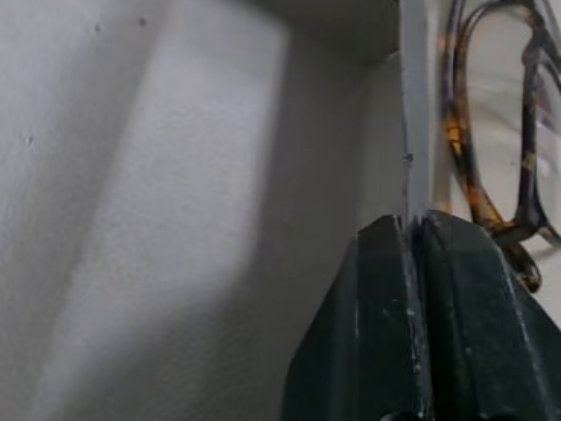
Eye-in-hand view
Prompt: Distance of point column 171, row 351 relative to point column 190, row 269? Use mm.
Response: A string stretched from point column 190, row 269 to point column 171, row 351 would measure 15 millimetres.

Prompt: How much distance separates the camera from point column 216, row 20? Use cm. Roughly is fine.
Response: Point column 216, row 20 has a depth from the camera of 14 centimetres.

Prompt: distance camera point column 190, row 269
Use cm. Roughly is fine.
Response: Point column 190, row 269 sits 11 centimetres from the camera.

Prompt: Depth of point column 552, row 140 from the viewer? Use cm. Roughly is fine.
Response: Point column 552, row 140 has a depth from the camera of 17 centimetres.

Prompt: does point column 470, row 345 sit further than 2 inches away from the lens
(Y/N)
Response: Y

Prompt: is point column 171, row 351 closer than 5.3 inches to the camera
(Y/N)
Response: Y

